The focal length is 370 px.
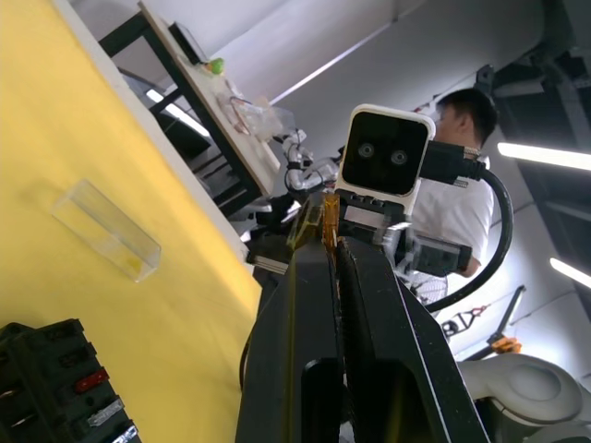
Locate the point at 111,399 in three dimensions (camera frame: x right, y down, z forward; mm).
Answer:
(-91, 88, 179)

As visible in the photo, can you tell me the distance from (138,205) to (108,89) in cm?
24.5

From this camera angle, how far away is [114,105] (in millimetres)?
518

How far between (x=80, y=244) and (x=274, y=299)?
0.855 feet

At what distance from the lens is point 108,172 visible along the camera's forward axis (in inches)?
15.22

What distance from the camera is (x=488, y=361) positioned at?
13.65 inches

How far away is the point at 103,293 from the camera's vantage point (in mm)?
271

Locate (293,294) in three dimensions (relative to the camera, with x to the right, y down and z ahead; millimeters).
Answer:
(0, 14, 68)

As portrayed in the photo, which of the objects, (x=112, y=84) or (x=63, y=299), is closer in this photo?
(x=63, y=299)

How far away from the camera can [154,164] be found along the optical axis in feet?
1.724

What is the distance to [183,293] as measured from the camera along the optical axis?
37.7 cm

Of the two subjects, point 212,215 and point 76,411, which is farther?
point 212,215

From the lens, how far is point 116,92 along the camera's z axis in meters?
0.560

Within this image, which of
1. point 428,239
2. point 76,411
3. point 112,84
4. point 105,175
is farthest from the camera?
point 112,84

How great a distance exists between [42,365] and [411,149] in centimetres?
20.6

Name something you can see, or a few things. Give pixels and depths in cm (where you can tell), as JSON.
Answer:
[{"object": "tiny olive-brown plastic fuse", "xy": [330, 221], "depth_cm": 10.0}, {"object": "clear cover", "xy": [104, 230]}]

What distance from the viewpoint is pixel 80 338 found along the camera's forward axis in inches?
7.49

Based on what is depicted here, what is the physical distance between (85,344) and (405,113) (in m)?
0.208
